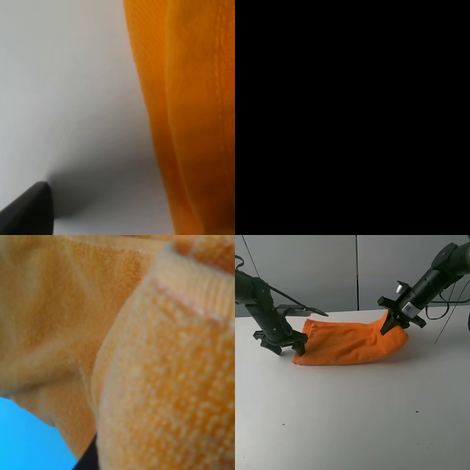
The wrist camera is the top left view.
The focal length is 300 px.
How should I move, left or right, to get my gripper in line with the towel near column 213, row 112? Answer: right
